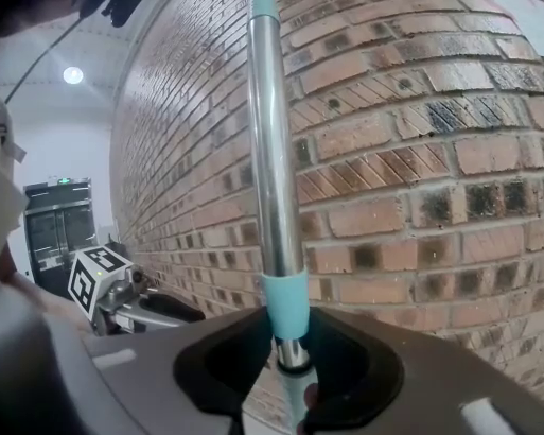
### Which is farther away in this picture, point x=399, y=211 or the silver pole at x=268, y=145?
Point x=399, y=211

